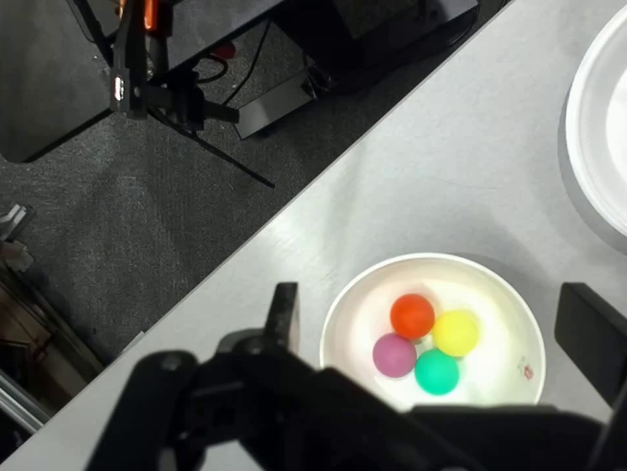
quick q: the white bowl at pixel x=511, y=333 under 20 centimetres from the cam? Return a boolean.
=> false
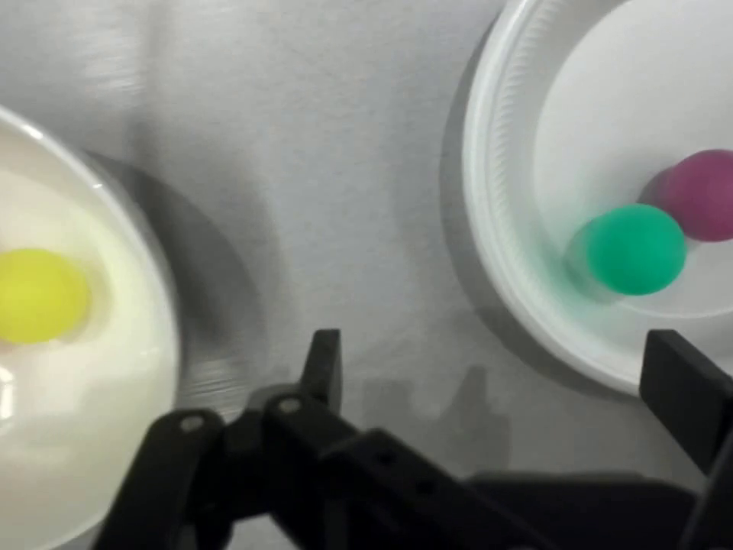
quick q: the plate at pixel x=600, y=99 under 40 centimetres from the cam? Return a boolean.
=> true
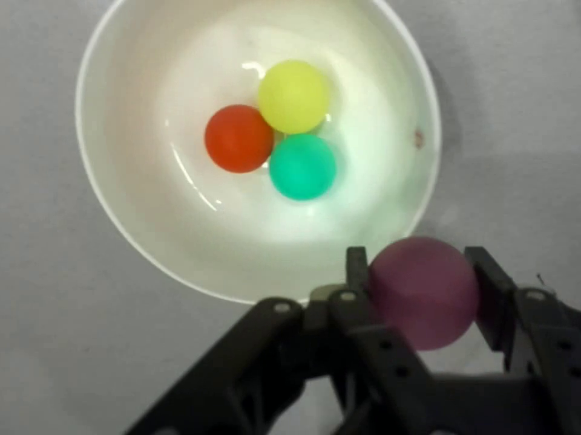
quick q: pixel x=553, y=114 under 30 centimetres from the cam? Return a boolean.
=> true
